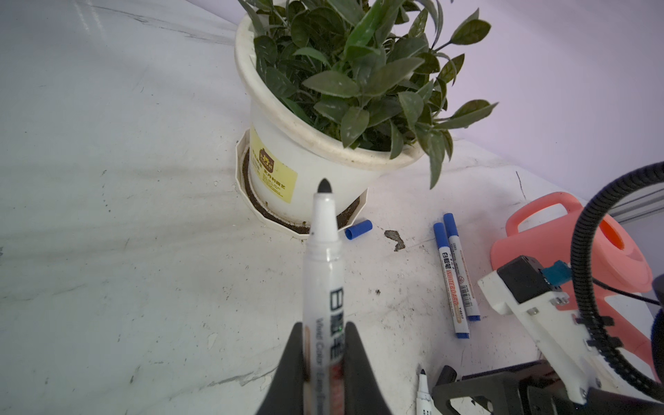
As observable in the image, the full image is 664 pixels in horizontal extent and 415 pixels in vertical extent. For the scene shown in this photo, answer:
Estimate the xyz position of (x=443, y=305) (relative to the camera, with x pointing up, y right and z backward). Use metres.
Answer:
(-0.117, 0.146, -0.288)

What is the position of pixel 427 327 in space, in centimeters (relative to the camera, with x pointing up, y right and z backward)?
(-13.2, 11.7, -26.8)

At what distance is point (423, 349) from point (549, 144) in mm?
483

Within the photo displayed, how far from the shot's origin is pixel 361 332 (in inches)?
9.38

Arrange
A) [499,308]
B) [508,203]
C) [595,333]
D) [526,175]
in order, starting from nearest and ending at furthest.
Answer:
[595,333] → [499,308] → [508,203] → [526,175]

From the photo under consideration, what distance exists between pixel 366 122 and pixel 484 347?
31.2cm

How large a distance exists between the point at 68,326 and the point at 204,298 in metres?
0.09

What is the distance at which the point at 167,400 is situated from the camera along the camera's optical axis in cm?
16.9

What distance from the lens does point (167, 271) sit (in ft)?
0.67

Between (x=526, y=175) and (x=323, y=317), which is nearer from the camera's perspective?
(x=323, y=317)

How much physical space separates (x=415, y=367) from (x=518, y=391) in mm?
99

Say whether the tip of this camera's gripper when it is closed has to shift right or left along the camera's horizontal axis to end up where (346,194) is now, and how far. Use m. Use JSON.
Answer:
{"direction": "right", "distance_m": 0.019}

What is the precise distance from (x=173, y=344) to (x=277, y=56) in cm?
21.6

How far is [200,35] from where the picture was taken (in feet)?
1.14

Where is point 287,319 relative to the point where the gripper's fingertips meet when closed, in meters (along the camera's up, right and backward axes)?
(-0.050, -0.035, -0.126)

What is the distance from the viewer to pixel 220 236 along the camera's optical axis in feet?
0.76

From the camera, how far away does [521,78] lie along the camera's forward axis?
0.39 m

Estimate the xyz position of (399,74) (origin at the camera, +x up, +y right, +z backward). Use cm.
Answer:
(5.2, 3.2, -10.0)

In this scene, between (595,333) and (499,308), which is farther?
(499,308)

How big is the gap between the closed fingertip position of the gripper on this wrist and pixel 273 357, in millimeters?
139

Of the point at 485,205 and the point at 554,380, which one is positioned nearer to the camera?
the point at 554,380

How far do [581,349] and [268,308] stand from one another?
9.54 inches

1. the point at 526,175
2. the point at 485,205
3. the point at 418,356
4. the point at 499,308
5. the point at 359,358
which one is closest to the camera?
the point at 359,358

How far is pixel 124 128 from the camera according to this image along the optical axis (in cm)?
24.6

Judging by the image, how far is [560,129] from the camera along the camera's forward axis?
0.44 metres

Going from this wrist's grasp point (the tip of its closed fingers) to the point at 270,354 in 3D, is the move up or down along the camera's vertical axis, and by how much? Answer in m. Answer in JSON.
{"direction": "down", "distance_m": 0.071}

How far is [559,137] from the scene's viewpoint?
456 millimetres
